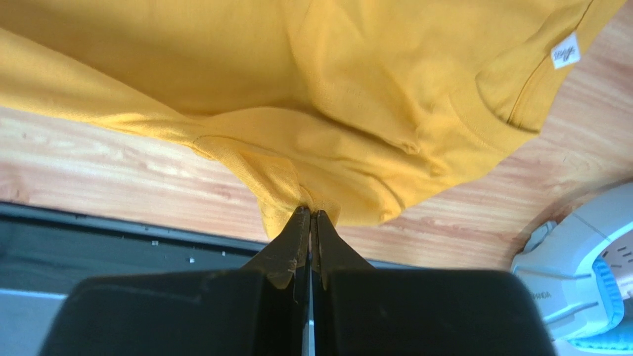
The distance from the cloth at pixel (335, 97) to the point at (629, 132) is 25.8cm.
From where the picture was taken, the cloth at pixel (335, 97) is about 22.5cm away.
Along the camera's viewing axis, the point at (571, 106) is 25.1cm out.
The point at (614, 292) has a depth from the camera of 29.1cm.
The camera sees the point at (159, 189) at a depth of 28.7cm.
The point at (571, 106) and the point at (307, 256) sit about 27.5cm from each other.
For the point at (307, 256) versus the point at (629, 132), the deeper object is the point at (629, 132).
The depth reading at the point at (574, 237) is 29.7cm.
